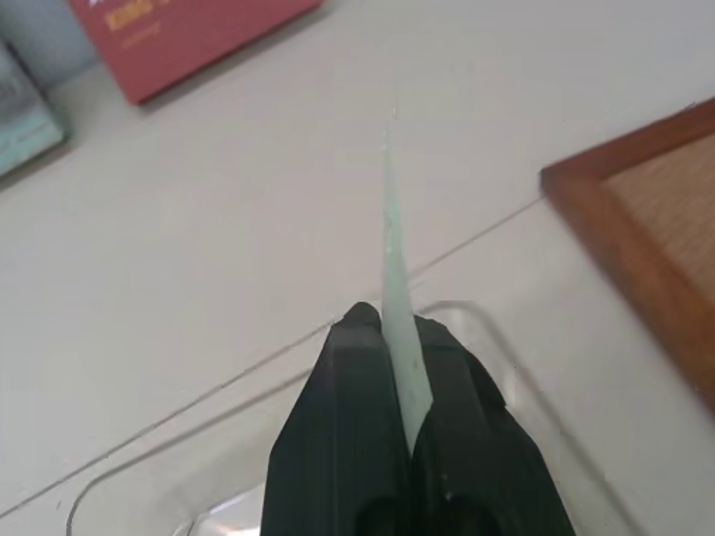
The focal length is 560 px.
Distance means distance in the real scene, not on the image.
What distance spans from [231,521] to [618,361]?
5.89 inches

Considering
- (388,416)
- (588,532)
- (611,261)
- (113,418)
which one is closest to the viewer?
(388,416)

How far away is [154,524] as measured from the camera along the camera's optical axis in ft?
0.676

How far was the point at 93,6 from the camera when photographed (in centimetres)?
39.0

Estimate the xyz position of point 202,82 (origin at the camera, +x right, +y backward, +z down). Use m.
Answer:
(-0.120, -0.429, -0.144)

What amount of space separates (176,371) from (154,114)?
24.7 cm

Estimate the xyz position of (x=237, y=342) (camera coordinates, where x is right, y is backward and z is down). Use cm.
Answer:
(-5.5, -25.3, 3.4)

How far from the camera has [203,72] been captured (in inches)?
17.22

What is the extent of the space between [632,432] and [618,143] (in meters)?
0.137

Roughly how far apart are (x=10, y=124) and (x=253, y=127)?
19.7 centimetres

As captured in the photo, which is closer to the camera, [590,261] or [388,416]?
[388,416]

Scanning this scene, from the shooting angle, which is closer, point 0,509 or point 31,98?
point 0,509

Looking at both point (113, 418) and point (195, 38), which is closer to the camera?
point (113, 418)

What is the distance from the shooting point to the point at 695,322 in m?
0.197

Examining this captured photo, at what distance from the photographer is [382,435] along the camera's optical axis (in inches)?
2.50

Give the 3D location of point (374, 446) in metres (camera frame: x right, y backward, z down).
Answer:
(0.002, -0.062, 0.020)

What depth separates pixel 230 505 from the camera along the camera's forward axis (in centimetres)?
20.2

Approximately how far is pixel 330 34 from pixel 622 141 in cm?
24.0

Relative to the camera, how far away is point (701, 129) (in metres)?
0.248

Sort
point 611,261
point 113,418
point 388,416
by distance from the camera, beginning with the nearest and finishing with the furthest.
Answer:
point 388,416
point 611,261
point 113,418

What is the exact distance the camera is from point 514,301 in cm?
22.5

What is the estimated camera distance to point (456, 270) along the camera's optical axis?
24.4 cm

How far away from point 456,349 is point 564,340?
14.6cm
